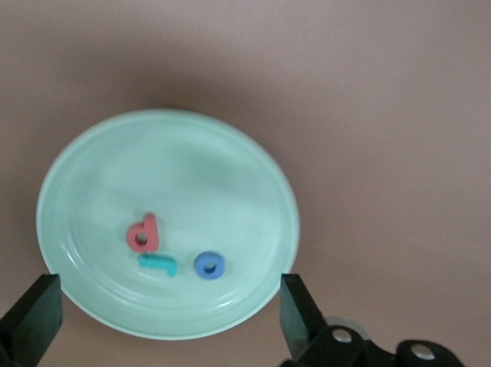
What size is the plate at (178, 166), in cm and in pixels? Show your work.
True size ~ 19.4 cm
Edge pixels: (37, 225), (298, 225)
Apparent size = 298 - 37 = 261 px
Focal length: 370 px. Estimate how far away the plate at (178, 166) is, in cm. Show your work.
Distance = focal length * true size / apparent size = 370 * 19.4 / 261 = 27.5 cm
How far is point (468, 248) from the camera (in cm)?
30.6
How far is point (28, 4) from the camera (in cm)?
25.4
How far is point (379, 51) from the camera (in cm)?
26.0
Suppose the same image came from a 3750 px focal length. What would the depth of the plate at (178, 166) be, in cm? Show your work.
Distance = focal length * true size / apparent size = 3750 * 19.4 / 261 = 278.7 cm
